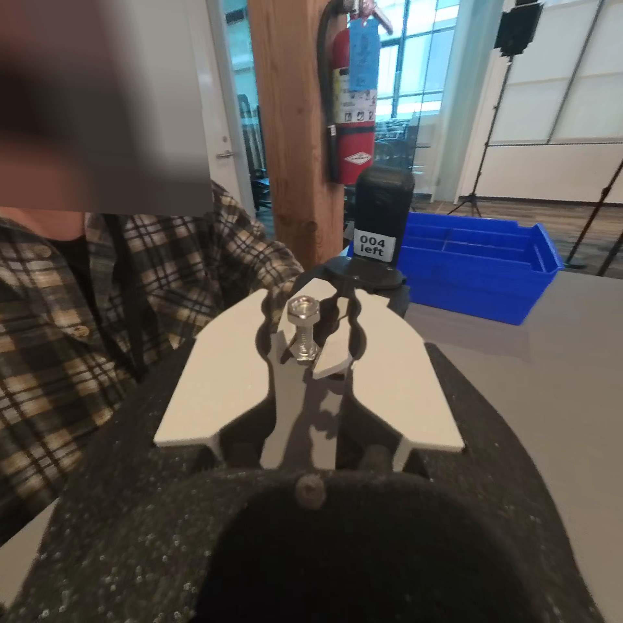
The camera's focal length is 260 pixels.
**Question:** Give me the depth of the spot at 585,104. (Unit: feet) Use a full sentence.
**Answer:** The range from the camera to the spot at 585,104 is 10.9ft.

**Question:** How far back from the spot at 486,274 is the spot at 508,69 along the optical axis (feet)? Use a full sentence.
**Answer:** Seen from the camera, the spot at 508,69 lies further off than the spot at 486,274 by about 7.0ft.

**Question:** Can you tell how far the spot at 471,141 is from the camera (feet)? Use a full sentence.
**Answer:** The spot at 471,141 appears at a camera distance of 11.9ft.

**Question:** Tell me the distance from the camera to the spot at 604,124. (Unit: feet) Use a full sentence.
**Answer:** The estimated depth of the spot at 604,124 from the camera is 10.9ft.

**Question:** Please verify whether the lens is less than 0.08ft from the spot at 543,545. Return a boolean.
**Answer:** False

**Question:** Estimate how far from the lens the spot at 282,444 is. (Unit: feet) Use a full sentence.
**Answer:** In this image, the depth of the spot at 282,444 is roughly 0.8ft.

